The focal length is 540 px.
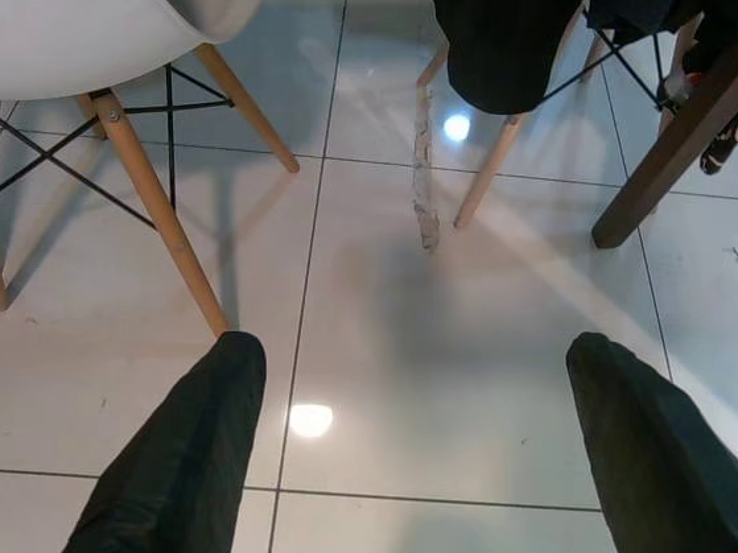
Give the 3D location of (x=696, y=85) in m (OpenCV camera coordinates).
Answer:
(0.393, -0.230, 0.642)

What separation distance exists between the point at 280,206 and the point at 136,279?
0.791ft

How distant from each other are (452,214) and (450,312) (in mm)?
175

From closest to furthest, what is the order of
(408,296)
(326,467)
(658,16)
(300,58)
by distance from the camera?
1. (658,16)
2. (326,467)
3. (408,296)
4. (300,58)

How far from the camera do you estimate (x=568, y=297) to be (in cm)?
82.7

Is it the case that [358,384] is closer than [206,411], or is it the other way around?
[206,411]

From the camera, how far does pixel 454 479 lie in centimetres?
67.6

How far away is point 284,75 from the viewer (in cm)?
100.5

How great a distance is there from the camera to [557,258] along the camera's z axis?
33.84 inches

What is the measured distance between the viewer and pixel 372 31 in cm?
108.8

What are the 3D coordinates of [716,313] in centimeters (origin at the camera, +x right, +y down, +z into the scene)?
(54.6, 5.8, 83.3)

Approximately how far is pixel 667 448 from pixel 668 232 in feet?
3.137

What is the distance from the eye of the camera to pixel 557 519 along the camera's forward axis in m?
0.658

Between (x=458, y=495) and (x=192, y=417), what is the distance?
66.0 cm

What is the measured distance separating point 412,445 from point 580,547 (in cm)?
23.5

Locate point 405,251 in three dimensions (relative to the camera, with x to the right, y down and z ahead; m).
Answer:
(0.058, -0.039, 0.845)

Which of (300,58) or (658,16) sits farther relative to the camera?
(300,58)

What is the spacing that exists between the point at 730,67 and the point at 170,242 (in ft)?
2.089

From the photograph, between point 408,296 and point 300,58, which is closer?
point 408,296

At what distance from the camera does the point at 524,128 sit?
988mm

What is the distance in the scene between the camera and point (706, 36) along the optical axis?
0.569 m

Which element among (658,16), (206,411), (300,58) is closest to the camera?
(206,411)

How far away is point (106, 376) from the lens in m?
0.712
